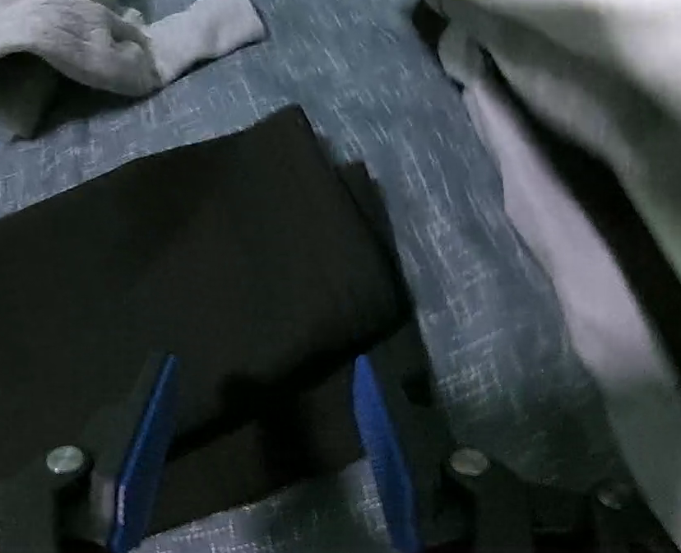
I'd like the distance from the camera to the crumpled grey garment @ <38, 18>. 7.8 inches
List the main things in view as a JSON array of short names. ["black cloth", "crumpled light grey cloth", "pale fabric on the right", "blue-grey patterned fabric surface", "gripper fingers with blue pads"]
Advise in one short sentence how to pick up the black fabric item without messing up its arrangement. Grip all its layers together at an edge and lift slowly, supporting it from below if possible.
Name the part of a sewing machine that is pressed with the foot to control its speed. The foot pedal
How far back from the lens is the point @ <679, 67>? 2.8 inches
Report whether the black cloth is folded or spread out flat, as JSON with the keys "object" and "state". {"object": "black cloth", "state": "folded"}
